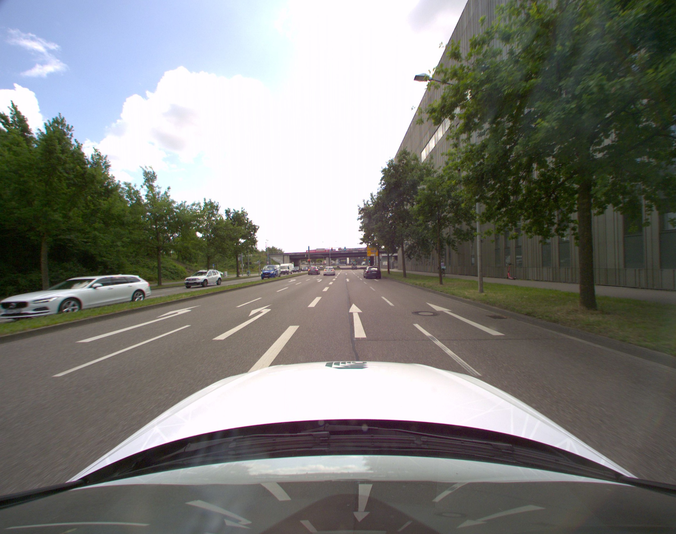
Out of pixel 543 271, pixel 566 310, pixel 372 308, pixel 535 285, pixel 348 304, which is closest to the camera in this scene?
pixel 566 310

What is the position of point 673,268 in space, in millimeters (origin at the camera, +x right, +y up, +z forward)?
(13135, -125, 10045)

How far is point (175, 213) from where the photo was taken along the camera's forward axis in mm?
25129

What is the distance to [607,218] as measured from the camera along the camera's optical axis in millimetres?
12437

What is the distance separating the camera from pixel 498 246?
21683mm

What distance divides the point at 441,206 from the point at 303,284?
12.5 meters

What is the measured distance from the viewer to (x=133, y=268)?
1358 inches

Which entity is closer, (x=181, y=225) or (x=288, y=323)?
(x=288, y=323)

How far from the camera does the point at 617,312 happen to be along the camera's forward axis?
20.8 ft

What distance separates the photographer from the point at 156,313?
339 inches

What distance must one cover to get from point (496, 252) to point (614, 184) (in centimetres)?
1415

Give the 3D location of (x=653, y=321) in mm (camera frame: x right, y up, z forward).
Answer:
(6616, -1172, 5385)

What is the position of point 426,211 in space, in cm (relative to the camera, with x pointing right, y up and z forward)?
(521, 330, 1569)

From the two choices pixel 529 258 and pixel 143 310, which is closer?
pixel 143 310

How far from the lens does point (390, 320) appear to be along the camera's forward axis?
6.97 meters

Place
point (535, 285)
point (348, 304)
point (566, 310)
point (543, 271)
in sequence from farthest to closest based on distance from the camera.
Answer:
point (543, 271)
point (535, 285)
point (348, 304)
point (566, 310)

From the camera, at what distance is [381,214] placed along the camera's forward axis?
2619cm

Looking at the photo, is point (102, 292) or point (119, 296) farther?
point (119, 296)

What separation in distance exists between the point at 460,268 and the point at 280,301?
23.8 metres

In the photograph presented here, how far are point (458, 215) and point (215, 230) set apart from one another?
102 feet

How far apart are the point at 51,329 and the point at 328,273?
112 ft

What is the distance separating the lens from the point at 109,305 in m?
9.37

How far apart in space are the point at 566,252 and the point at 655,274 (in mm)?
4356
